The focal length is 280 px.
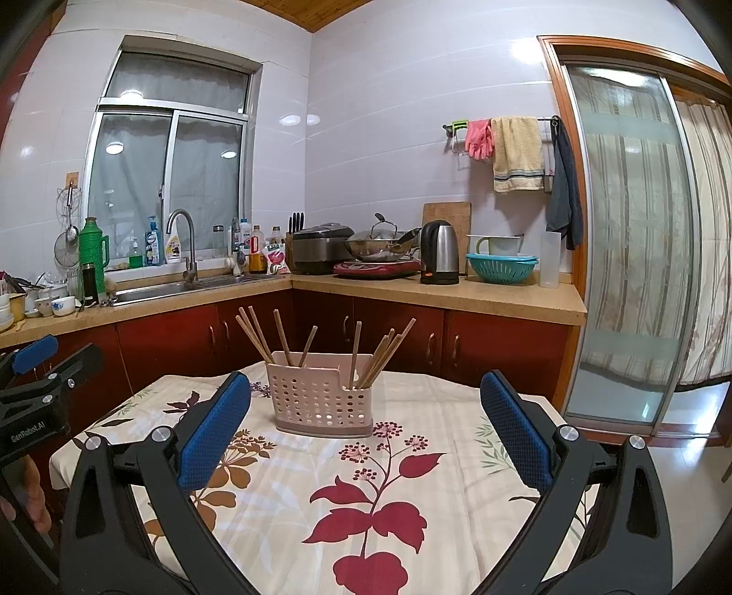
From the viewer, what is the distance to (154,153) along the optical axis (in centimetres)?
117.6

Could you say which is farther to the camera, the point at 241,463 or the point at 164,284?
the point at 164,284

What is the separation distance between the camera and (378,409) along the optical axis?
1.854 feet

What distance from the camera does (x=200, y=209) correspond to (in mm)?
1503

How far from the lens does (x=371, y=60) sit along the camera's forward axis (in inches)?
55.04

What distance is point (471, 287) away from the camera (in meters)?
0.938

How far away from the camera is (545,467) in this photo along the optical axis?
5.9 cm

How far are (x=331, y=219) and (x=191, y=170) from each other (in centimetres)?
100.9

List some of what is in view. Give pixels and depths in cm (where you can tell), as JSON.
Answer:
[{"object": "flowered tablecloth", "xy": [374, 494], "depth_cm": 33.2}, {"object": "glass sliding door", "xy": [640, 246]}, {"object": "teal colander", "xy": [500, 268], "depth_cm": 95.5}, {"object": "pale pink perforated utensil holder", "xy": [320, 405], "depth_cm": 45.7}, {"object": "L-shaped counter", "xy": [434, 293], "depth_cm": 83.3}]

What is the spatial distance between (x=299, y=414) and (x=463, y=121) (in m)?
1.351

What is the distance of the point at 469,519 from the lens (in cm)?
26.6

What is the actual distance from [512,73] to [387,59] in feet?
2.670

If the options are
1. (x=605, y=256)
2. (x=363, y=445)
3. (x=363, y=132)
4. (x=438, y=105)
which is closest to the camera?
(x=363, y=445)

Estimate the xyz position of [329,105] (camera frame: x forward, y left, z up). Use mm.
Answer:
(1677, 268, 1354)

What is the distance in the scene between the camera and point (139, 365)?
2.337ft

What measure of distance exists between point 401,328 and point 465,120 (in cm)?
103.2

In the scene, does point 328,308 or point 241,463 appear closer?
point 241,463

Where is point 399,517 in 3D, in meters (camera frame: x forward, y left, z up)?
(0.286, -0.043, -0.295)
